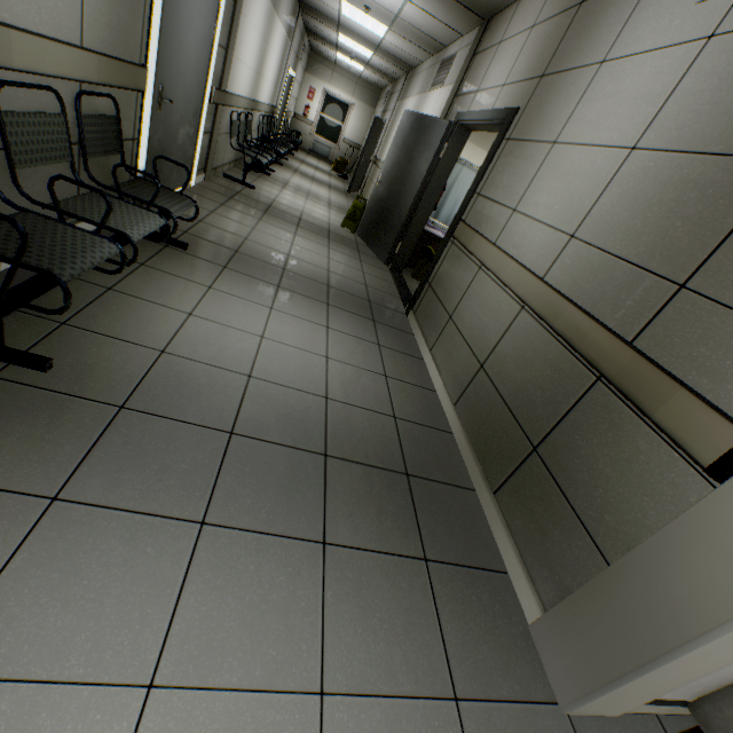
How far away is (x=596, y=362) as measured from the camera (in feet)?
5.59

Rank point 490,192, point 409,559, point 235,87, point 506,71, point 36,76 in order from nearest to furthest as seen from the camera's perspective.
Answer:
point 409,559 < point 36,76 < point 490,192 < point 506,71 < point 235,87

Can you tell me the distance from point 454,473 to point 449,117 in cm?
508

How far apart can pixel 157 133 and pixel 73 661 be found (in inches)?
162

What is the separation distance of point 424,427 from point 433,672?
1436 mm

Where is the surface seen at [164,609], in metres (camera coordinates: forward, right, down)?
(1.16, -0.64, 0.77)

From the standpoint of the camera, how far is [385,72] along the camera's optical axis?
36.6 ft

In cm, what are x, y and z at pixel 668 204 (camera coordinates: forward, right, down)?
(165, 136, -73)

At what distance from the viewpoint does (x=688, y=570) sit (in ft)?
3.86

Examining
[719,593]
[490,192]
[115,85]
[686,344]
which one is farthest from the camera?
[490,192]

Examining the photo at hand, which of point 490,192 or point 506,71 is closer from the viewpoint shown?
point 490,192

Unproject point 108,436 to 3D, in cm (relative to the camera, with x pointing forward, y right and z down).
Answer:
(156, -110, 30)

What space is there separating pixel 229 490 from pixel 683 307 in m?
2.02

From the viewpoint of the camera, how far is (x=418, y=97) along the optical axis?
7.54 metres

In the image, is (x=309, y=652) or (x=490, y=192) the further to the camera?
(x=490, y=192)

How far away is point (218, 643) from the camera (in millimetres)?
1151

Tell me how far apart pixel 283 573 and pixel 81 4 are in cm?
323

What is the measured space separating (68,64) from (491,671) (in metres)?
3.68

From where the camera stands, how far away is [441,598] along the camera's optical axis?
159cm

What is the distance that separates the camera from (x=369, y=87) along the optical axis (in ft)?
48.4

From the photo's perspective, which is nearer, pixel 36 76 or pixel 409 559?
pixel 409 559

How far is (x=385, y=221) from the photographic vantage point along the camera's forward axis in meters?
5.83

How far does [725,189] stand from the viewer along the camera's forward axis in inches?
56.9
